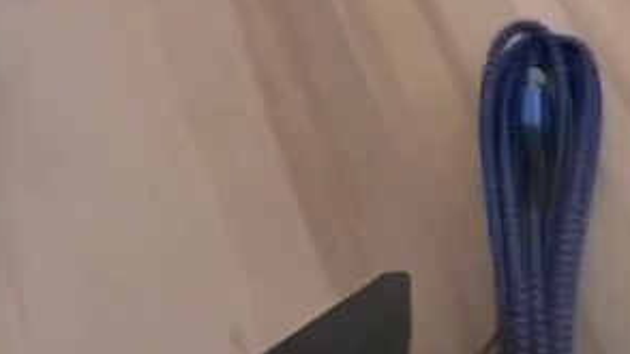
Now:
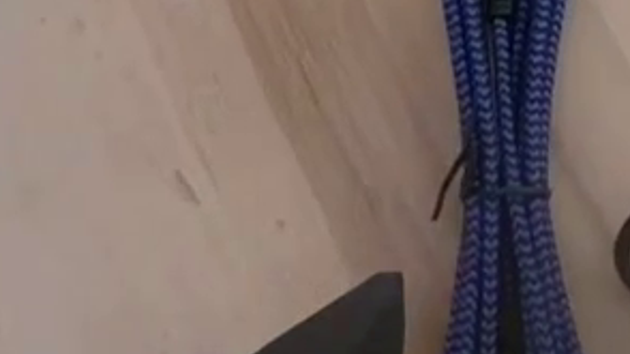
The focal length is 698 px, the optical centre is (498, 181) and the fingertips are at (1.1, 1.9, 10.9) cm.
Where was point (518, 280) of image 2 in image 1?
out of view
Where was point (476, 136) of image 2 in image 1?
[510, 314]
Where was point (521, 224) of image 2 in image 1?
out of view
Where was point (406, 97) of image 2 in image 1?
[449, 277]
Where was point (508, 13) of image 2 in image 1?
[542, 202]
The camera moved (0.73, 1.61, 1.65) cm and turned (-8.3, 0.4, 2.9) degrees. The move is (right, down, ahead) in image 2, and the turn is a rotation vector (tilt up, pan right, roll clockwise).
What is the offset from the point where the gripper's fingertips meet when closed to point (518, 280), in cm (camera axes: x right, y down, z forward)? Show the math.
Match in image 1: out of view, so can't triangulate
Estimated depth: about 13.2 cm
Right of the camera = (x - centre x) * depth / focal length = (518 - 498) * 13.2 / 698 = 0.4 cm
Down from the camera = (y - centre y) * depth / focal length = (280 - 181) * 13.2 / 698 = 1.9 cm
From the fingertips = (right, down, depth) - fingertips = (0.4, 1.9, 13.2) - (1.1, 1.9, 10.9) = (-0.7, 0.0, 2.3) cm
Between the fingers? no
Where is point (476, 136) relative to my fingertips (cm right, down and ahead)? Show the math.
Match in image 1: (510, 314)
Lens distortion: small
Without the rotation = (510, 314) rotated by (8.3, -0.4, -2.9) degrees = (509, 211)
Disparity in y = 211 - 136 = 75 px
Pixels from centre = 211 - 181 = 30 px
Depth = (focal length * move down - pixels from centre * move ahead) / disparity = (698 * 1.61 - 30 * 1.65) / 75 = (1123.78 - 49.5) / 75 = 1074.28 / 75 = 14.3 cm
Right of the camera = (x - centre x) * depth / focal length = (476 - 498) * 14.3 / 698 = -0.5 cm
Down from the camera = (y - centre y) * depth / focal length = (136 - 181) * 14.3 / 698 = -0.9 cm
From the fingertips = (right, down, depth) - fingertips = (-0.5, -0.9, 14.3) - (1.1, 1.9, 10.9) = (-1.6, -2.8, 3.4) cm
Between the fingers? no
